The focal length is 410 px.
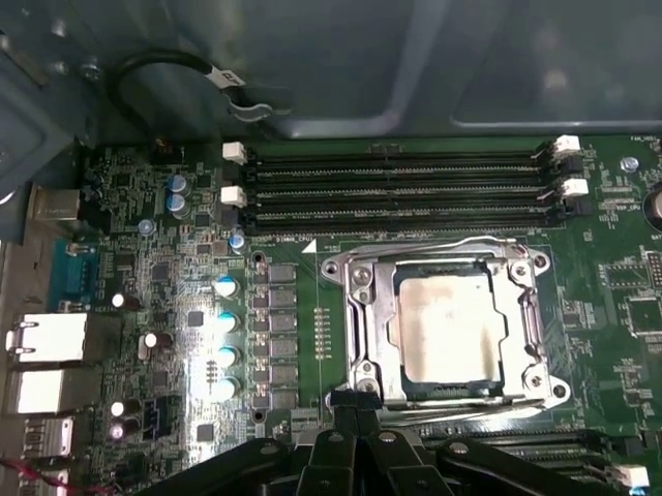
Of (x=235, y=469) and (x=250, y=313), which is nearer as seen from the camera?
(x=235, y=469)

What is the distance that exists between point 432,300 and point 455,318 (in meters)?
0.012

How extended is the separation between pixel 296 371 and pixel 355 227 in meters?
0.068

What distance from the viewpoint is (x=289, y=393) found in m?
0.165

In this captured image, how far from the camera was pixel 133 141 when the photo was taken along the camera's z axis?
19.1cm

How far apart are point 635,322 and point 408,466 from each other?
14.8 centimetres

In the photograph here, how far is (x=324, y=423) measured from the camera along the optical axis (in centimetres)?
16.8

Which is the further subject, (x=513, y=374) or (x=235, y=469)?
(x=513, y=374)

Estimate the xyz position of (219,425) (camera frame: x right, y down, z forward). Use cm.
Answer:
(-4.6, 7.1, 16.8)

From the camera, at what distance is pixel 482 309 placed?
0.569ft

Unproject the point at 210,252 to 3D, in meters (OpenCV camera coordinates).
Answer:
(-0.054, 0.000, 0.184)

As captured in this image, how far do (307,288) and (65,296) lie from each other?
0.102 m

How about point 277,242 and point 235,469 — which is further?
point 277,242

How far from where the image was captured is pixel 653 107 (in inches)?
7.29

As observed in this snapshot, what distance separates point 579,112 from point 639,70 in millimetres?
29

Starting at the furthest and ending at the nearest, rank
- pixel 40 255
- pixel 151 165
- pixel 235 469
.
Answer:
pixel 151 165 > pixel 40 255 > pixel 235 469

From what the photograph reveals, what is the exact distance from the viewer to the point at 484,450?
105 mm

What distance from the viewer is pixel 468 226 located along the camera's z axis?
0.617 ft

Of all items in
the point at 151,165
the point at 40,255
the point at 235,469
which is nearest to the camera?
the point at 235,469

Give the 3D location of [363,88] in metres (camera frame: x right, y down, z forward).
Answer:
(0.014, -0.068, 0.169)

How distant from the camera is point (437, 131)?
0.197 meters

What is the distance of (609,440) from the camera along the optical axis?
0.156 m

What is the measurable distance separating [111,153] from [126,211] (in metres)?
0.031
